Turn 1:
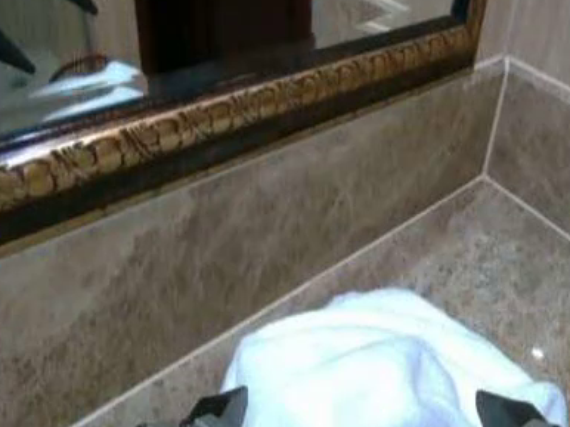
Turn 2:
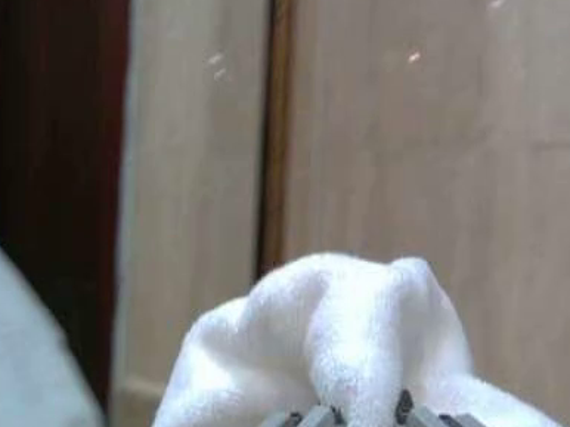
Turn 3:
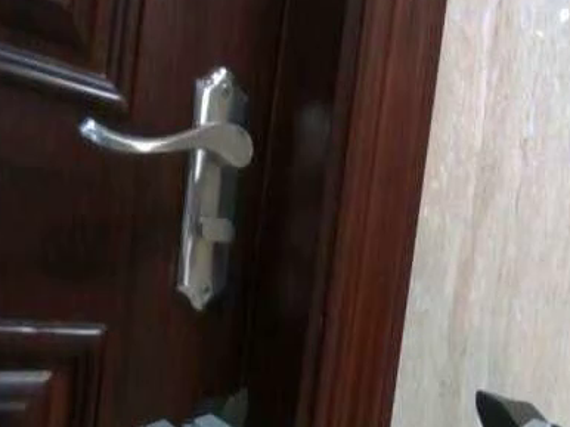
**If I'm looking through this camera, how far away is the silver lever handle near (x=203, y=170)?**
40.3 cm

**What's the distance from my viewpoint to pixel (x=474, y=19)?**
41.3 cm

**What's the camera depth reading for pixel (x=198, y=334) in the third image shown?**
42.1 cm

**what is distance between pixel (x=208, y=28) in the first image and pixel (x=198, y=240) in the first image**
85.1 cm

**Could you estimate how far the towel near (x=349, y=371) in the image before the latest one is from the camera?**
17.8 cm

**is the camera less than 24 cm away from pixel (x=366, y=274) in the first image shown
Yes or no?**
no

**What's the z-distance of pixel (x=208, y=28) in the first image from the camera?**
115.5 cm

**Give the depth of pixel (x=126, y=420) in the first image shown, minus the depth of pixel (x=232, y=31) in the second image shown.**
-35.3 cm

